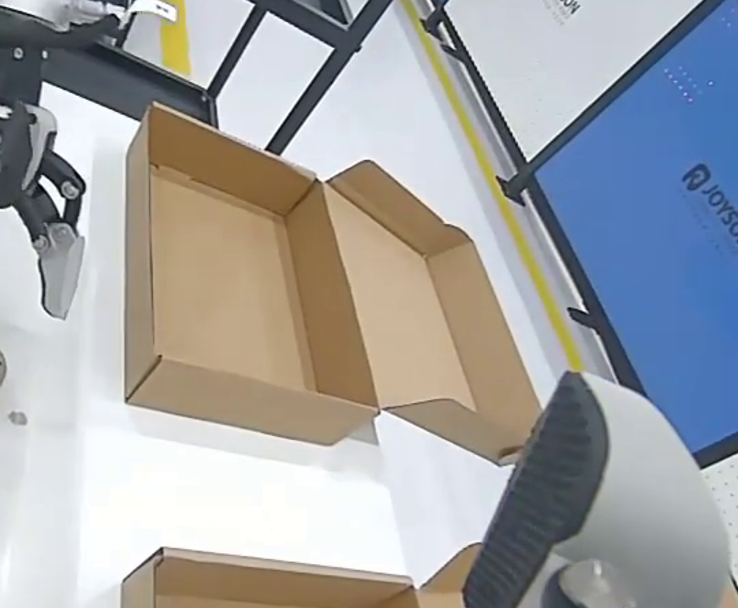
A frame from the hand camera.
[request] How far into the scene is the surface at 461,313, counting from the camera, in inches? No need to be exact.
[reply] 31in.
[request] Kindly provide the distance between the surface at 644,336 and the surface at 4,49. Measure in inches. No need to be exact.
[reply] 95in.
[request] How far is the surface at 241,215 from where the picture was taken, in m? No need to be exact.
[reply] 0.70m.
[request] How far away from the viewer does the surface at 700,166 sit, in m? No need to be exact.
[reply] 2.50m.
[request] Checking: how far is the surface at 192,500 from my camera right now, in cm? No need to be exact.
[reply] 47cm.
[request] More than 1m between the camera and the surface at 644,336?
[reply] Yep.
